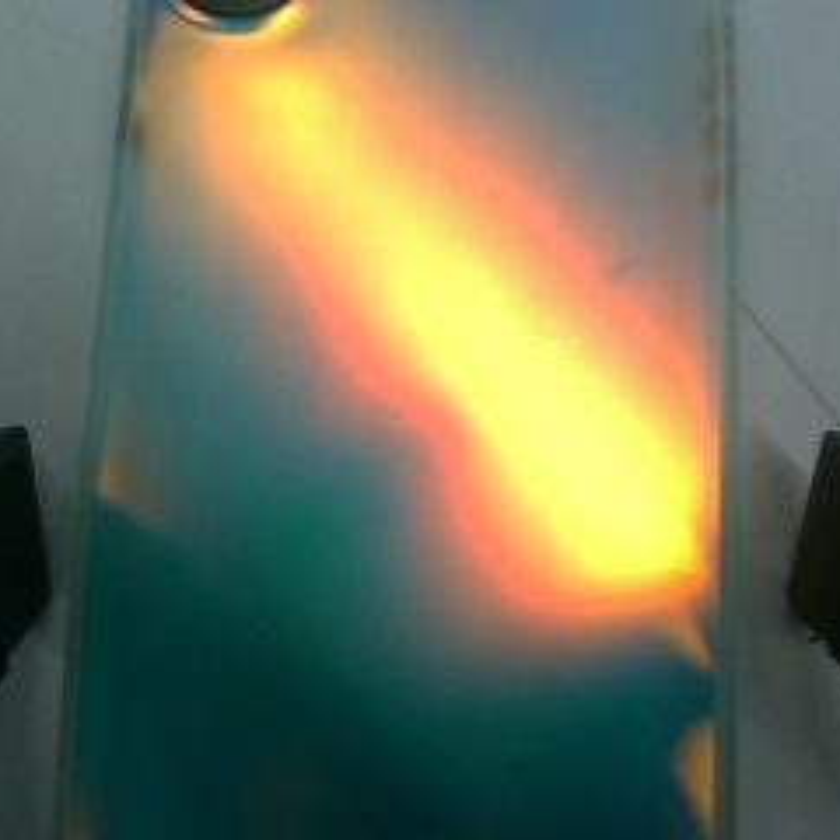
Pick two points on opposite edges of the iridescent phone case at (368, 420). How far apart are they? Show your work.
Real size: about 7.8 cm
Edge pixels: (92, 420), (726, 420)
Apparent size = 726 - 92 = 634 px
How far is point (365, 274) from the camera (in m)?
0.095
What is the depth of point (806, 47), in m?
0.100
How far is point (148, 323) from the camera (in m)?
0.095
